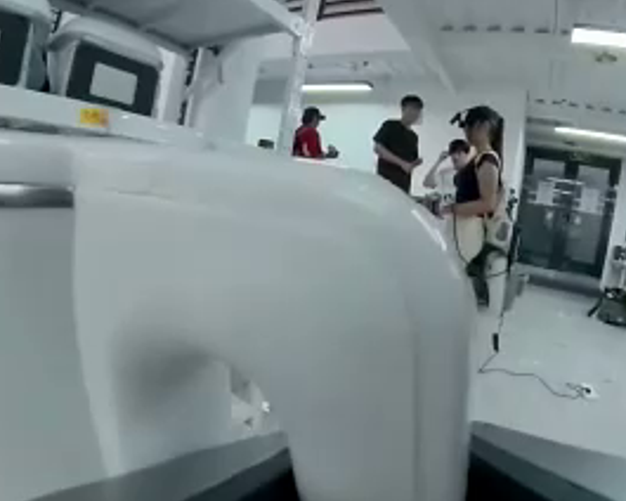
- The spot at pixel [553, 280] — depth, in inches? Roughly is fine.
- 189in
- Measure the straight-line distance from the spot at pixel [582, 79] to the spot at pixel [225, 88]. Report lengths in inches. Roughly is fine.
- 164in
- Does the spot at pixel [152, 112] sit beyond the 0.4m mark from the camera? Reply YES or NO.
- YES
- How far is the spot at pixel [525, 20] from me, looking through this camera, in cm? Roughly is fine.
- 259cm
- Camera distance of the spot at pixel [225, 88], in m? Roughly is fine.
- 1.43m
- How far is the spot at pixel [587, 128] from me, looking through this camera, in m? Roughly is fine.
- 3.94m
